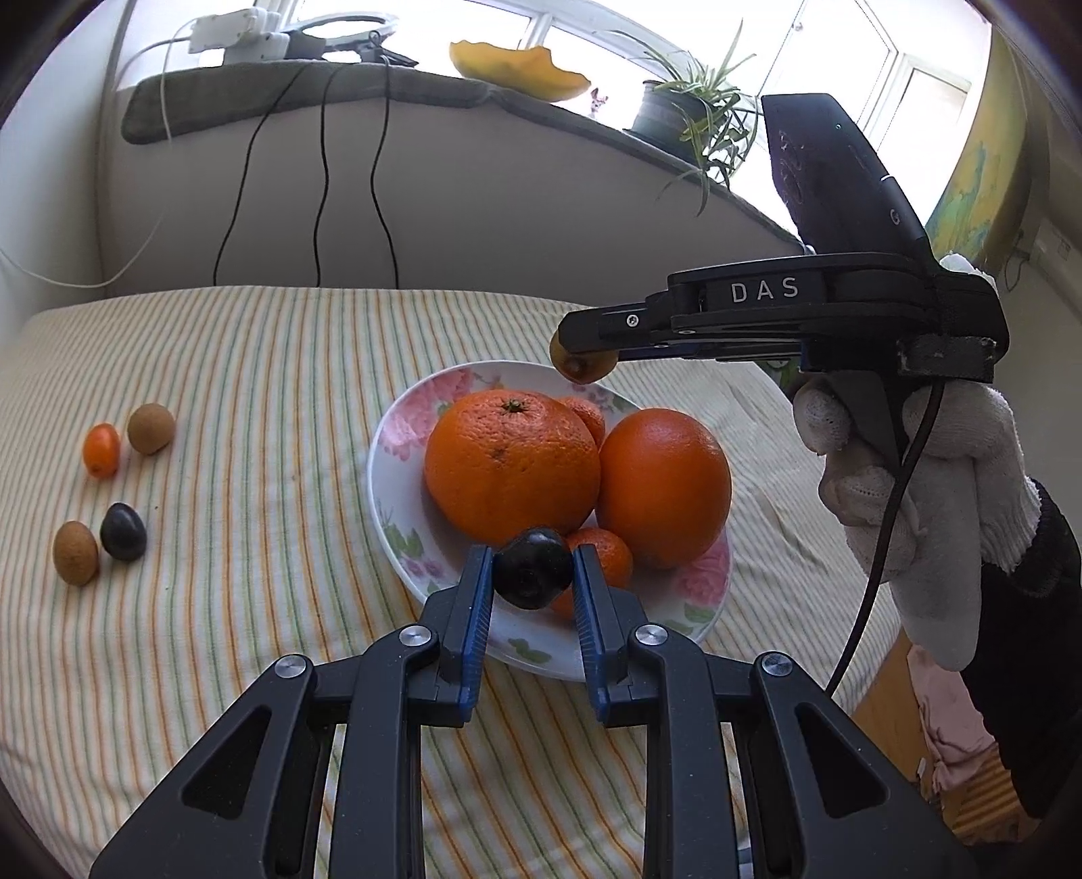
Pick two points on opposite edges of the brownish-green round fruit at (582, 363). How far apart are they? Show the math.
Real size ≈ 2.8 cm
Edges: (549, 352), (610, 372)
Apparent size = √((610 - 549)² + (372 - 352)²) = 64 px
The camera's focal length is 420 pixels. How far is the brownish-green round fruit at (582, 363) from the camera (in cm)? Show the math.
Depth = focal length × real size / apparent size = 420 × 2.8 / 64 = 18.4 cm
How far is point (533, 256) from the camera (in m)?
0.503
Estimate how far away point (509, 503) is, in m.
0.145
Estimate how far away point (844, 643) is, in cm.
20.7
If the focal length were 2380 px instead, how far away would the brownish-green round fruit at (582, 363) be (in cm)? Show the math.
Depth = focal length × real size / apparent size = 2380 × 2.8 / 64 = 104.1 cm
